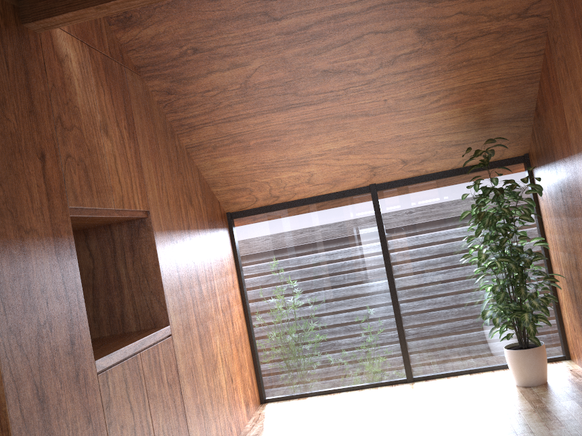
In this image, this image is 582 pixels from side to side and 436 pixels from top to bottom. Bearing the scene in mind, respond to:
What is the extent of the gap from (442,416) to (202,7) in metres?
2.80

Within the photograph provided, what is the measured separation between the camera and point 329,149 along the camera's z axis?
4284mm

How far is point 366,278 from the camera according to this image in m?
4.72

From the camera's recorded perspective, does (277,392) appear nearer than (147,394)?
No

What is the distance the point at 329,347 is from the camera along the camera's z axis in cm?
476

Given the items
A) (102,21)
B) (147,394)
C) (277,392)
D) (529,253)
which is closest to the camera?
(147,394)

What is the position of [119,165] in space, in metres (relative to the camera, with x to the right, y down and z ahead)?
(-0.87, -0.26, 3.03)

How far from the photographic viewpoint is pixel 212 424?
365 centimetres

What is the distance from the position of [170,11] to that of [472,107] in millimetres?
2067

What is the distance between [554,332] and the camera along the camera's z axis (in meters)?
4.49

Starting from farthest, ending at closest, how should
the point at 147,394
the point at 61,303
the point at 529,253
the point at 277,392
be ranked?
1. the point at 277,392
2. the point at 529,253
3. the point at 147,394
4. the point at 61,303

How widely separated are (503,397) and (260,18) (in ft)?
9.17

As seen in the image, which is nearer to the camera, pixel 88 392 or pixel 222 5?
pixel 88 392

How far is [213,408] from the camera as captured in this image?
12.2 feet

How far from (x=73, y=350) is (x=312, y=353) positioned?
2731mm

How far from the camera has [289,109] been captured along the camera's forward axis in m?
3.91

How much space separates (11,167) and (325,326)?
3.10 meters

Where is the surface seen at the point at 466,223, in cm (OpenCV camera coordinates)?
(135, 4, 460)

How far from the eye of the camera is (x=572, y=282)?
13.2ft

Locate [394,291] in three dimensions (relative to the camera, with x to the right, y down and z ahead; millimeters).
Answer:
(804, 571, 4651)

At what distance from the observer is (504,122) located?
418 cm

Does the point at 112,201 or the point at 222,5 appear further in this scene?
the point at 222,5

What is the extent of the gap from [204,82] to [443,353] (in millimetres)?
2708
